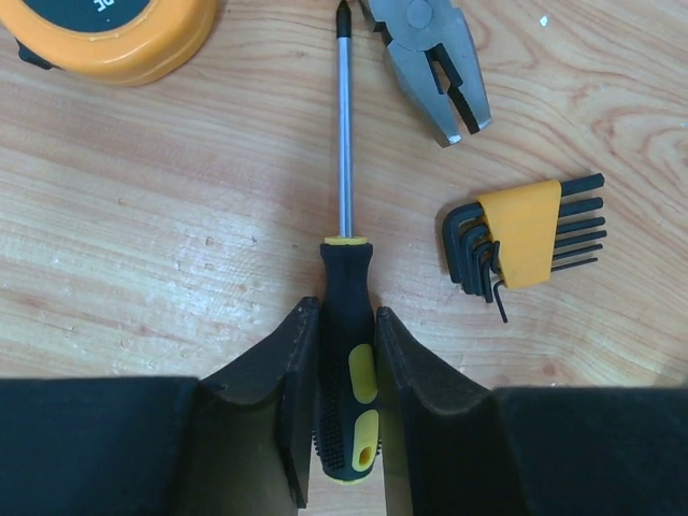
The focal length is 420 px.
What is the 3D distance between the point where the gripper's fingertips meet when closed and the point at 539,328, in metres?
0.075

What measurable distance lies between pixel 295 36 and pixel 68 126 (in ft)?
0.258

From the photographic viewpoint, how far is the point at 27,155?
13.4 cm

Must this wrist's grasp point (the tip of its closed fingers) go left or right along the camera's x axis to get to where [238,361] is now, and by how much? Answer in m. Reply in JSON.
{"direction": "left", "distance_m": 0.024}

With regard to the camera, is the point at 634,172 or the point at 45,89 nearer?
the point at 45,89

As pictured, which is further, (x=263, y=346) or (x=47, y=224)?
(x=47, y=224)

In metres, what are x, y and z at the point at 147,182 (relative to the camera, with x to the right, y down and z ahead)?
(-0.067, -0.026, 0.139)

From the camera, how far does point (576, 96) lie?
0.480 feet

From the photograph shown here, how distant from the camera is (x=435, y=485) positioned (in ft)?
0.177

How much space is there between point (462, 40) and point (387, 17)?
0.077 feet

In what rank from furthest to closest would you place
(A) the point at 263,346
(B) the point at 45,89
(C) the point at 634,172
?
(C) the point at 634,172
(B) the point at 45,89
(A) the point at 263,346

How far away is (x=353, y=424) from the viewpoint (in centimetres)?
13.2

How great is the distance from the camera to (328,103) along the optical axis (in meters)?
0.139

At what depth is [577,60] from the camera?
0.144 meters

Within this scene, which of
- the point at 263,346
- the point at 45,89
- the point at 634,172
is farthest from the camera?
the point at 634,172

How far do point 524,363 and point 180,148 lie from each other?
14.8 centimetres

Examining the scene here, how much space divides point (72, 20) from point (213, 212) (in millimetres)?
63

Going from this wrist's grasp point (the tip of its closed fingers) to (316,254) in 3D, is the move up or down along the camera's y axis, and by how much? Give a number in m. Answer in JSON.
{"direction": "up", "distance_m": 0.021}

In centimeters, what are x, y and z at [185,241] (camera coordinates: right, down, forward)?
(-5.6, -0.7, 14.3)

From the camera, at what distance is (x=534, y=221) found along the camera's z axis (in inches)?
5.75

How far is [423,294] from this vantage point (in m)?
0.154

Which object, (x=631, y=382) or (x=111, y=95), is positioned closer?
(x=111, y=95)

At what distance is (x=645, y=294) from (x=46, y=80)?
0.225 meters

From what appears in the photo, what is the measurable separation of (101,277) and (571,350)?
17.6cm

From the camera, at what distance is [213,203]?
14.2cm

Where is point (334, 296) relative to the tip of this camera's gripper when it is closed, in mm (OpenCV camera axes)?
(-4, -7, -14)

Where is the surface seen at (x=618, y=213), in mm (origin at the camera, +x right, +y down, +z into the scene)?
(100, -18, 155)
